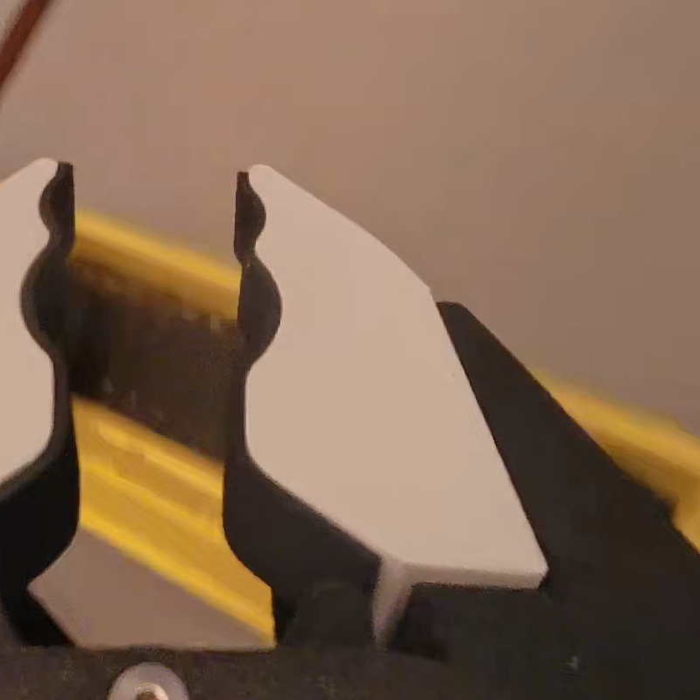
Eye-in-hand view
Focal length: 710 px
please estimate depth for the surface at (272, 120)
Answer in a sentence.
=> The surface at (272, 120) sits 31 centimetres from the camera.
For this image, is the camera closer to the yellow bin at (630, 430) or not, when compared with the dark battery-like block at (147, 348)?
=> yes
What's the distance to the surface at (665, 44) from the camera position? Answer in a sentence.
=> Judging by eye, the surface at (665, 44) is 28 centimetres from the camera.
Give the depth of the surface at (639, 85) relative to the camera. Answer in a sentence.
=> Seen from the camera, the surface at (639, 85) lies at a depth of 29 centimetres.
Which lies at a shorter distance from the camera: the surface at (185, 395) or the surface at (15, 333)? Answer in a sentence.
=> Looking at the surface at (185, 395) and the surface at (15, 333), what sits nearer the lens is the surface at (15, 333).
